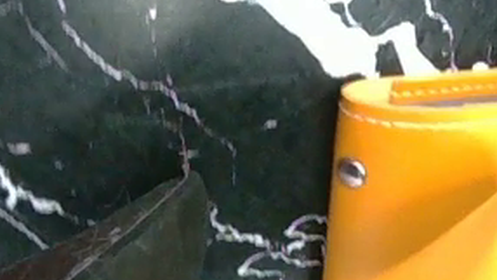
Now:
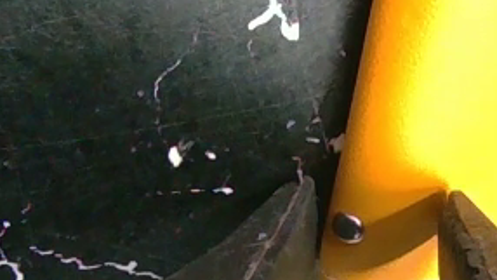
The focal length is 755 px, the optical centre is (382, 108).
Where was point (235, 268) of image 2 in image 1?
on the gripper
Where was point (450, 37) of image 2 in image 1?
out of view
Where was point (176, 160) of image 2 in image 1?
out of view
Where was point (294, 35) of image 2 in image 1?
out of view
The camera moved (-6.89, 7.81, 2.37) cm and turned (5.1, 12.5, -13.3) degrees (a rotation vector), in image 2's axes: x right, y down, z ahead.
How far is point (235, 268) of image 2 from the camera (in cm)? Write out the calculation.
In image 1: it moves with the camera, so can't triangulate
Estimated depth ≈ 9.7 cm
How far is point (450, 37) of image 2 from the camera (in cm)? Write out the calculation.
In image 1: out of view, so can't triangulate
Estimated depth ≈ 13.4 cm
